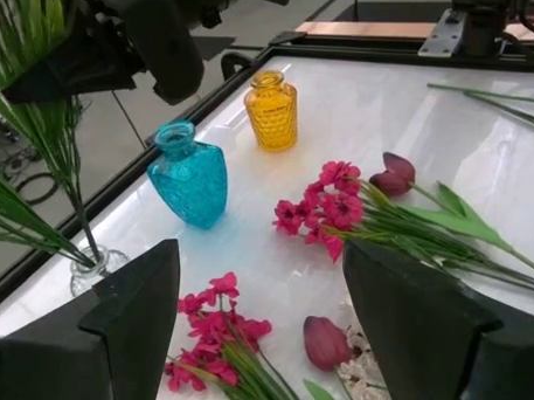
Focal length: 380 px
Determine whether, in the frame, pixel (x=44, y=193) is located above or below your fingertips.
Pixel (x=44, y=193) appears above the fingertips in the frame.
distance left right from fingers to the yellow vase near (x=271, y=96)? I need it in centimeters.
It comes to 5.4 centimeters right.
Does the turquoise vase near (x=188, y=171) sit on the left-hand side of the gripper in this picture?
Yep
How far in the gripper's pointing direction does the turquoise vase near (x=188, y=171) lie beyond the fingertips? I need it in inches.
11.8 inches in the pointing direction.
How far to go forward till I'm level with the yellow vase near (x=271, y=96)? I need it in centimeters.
44.0 centimeters forward.
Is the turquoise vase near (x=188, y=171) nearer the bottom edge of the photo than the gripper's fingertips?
Nope.
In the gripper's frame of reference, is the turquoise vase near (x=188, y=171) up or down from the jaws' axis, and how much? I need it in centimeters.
Shift 6.3 centimeters down.
